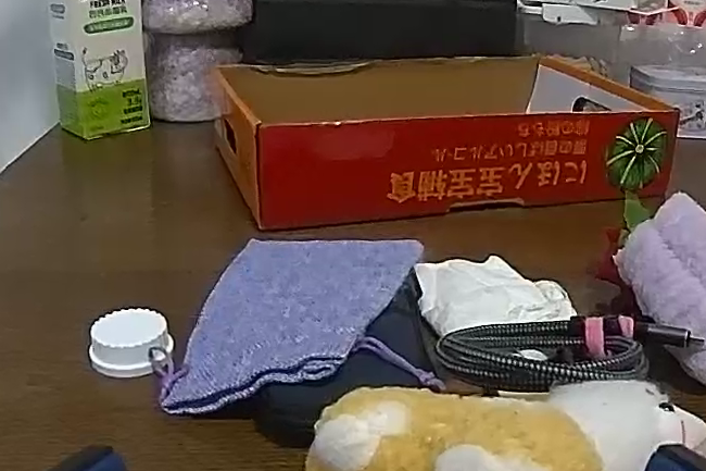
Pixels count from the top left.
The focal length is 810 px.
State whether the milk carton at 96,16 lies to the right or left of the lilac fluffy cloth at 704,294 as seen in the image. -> Left
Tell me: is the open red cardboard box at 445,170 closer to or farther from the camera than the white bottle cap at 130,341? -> Farther
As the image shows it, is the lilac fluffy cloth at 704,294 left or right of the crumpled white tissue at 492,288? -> Right
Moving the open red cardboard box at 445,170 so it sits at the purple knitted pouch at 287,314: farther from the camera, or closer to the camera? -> Closer
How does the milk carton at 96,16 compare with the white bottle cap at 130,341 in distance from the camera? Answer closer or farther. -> Farther
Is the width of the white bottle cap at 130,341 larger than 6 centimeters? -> No
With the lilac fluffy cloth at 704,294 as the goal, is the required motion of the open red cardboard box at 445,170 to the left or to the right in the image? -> Right
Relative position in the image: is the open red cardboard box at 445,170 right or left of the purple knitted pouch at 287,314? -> Right
